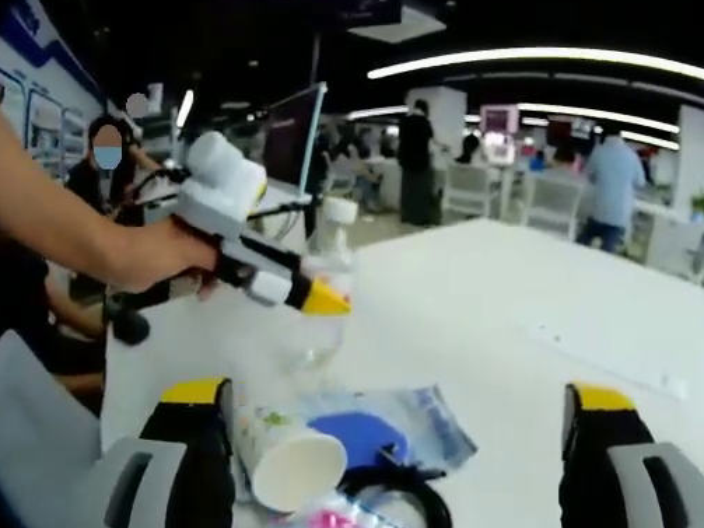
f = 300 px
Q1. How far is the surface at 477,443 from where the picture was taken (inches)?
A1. 9.1 inches

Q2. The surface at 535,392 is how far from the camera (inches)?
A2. 10.8 inches

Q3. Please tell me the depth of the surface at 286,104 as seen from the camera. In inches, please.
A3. 27.5 inches

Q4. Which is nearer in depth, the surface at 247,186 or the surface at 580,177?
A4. the surface at 247,186

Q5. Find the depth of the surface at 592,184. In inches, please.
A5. 71.8 inches

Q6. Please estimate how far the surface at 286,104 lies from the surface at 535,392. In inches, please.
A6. 32.1 inches

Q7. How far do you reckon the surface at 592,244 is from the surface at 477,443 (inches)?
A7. 104.9 inches

